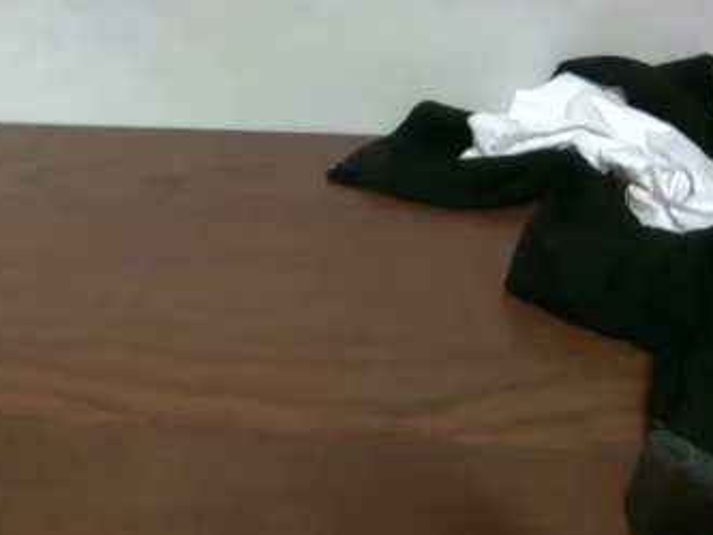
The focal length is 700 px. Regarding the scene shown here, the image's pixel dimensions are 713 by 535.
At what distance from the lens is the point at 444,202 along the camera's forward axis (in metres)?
0.51

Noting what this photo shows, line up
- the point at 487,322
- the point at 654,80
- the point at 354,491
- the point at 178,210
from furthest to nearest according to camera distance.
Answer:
the point at 654,80 → the point at 178,210 → the point at 487,322 → the point at 354,491

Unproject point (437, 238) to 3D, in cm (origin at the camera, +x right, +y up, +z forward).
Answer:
(5.3, 2.0, 47.5)

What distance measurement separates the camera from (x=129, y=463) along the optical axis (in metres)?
0.30

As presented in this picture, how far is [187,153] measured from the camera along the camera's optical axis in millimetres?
569

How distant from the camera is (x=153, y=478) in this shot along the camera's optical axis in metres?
0.30

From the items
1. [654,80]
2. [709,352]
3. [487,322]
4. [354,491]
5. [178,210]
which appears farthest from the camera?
[654,80]

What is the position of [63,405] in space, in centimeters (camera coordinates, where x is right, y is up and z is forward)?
(-14.2, -6.7, 32.7)

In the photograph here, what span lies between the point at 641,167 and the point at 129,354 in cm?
34.8

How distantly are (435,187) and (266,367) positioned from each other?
8.57 inches

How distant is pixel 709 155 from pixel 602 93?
8.8 cm

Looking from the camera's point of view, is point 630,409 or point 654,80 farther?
point 654,80

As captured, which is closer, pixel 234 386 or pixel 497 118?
pixel 234 386

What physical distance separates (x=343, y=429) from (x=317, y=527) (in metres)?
0.05

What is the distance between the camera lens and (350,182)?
1.760 ft

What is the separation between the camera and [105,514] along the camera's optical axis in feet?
0.92

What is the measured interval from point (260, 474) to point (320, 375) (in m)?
0.07

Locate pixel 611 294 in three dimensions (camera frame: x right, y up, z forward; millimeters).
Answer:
(138, -14, 396)

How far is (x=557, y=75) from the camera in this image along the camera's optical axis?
57.1 cm

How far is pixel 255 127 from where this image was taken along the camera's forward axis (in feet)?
2.00

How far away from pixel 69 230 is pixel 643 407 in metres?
0.36

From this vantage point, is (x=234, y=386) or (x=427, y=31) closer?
(x=234, y=386)

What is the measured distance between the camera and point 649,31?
0.57 metres
